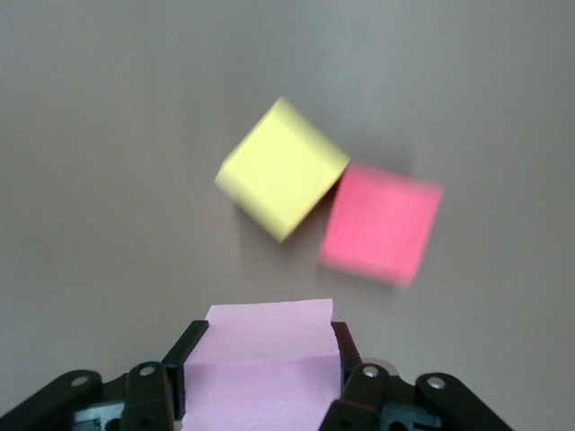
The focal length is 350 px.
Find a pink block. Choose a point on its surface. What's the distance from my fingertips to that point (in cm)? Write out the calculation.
Where the fingertips would meet: pixel (268, 350), depth ~ 16.4 cm
Pink block: pixel (382, 224), depth ~ 22.4 cm
Ahead = object depth - fingertip depth = 22.4 - 16.4 = 6.0 cm
Right of the fingertips ~ 6.9 cm
Down from the fingertips ~ -5.9 cm
Straight-line distance = sqrt(ahead**2 + right**2 + down**2) = sqrt(6.0**2 + 6.9**2 + (-5.9)**2) = 10.9 cm
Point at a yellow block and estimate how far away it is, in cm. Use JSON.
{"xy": [281, 180], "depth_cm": 22.9}
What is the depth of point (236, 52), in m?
0.291
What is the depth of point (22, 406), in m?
0.096
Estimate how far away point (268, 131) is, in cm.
22.9
